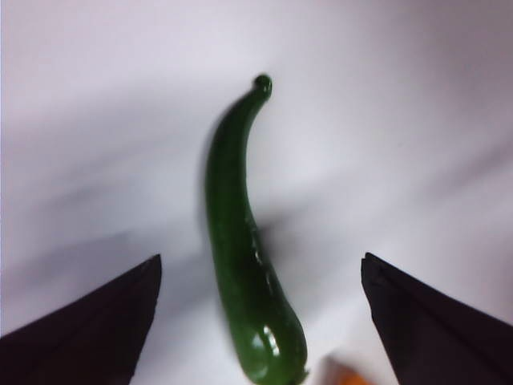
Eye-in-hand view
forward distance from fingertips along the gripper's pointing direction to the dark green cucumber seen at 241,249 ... 42 millimeters
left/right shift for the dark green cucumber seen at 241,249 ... left: 10 millimeters
